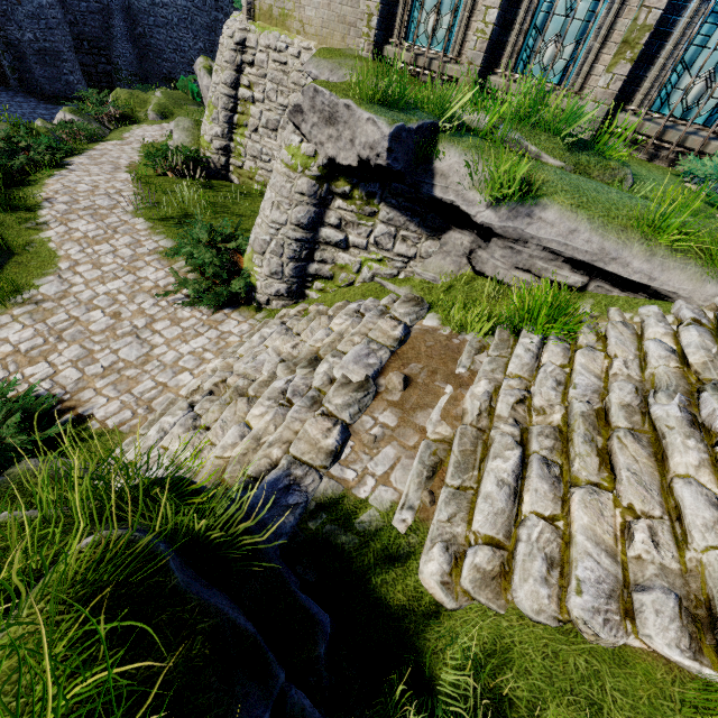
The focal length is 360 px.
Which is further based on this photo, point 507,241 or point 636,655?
point 507,241

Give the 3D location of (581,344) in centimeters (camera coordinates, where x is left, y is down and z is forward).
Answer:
(-296, -19, 477)

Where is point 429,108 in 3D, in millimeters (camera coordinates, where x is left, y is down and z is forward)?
(-1176, -4207, 6023)

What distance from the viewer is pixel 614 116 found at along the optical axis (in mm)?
7754

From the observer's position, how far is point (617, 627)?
92.8 inches

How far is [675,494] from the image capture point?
2.86m

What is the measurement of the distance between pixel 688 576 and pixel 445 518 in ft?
5.51

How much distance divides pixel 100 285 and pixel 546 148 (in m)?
9.29

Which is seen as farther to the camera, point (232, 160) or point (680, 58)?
point (232, 160)

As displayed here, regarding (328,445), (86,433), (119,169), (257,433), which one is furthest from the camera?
(119,169)

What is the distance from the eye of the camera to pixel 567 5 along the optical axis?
7496 mm

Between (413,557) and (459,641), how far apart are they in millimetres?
708

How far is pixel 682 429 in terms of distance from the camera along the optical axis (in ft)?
10.7

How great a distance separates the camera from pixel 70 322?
7.11m

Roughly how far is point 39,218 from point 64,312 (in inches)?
156

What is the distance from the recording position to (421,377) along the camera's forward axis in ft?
16.2

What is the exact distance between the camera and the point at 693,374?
3.84m

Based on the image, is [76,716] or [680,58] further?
[680,58]

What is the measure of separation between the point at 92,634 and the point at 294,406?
2935 mm

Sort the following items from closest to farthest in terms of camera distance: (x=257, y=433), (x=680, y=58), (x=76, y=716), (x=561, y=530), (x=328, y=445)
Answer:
(x=76, y=716), (x=561, y=530), (x=328, y=445), (x=257, y=433), (x=680, y=58)

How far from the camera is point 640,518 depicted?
289 centimetres

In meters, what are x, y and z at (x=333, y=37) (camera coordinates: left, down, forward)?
(0.72, -9.19, 10.27)

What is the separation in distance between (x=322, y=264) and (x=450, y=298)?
2882mm
